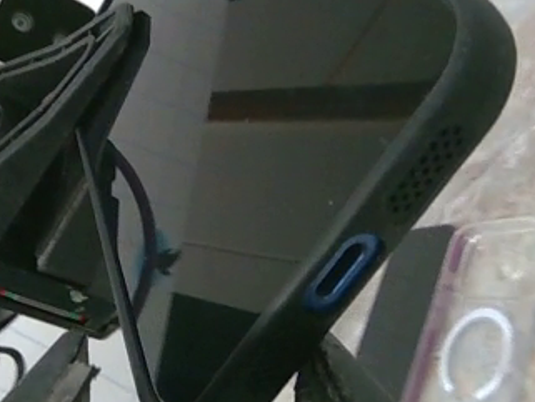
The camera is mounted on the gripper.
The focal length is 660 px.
<question>If objects in the photo were listed from top to bottom, which of the phone near column 325, row 74 or the blue side button near column 362, row 249 would come later?</question>
<answer>the blue side button</answer>
<question>Looking from the bottom of the picture upward, is the phone near column 325, row 74 seen earlier than the blue side button near column 362, row 249?</question>
<answer>no</answer>
